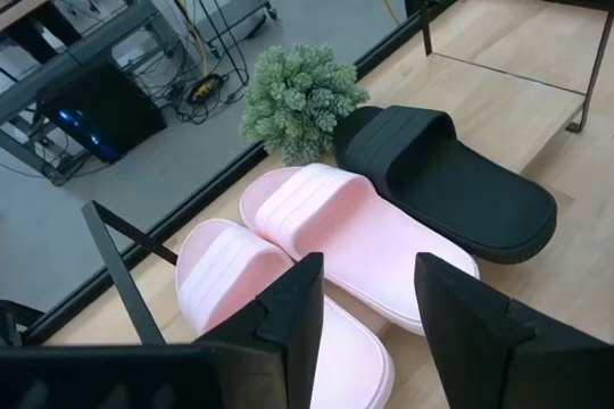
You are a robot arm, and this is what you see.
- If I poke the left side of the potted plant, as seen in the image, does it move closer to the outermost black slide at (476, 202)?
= yes
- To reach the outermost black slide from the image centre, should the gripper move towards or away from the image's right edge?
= towards
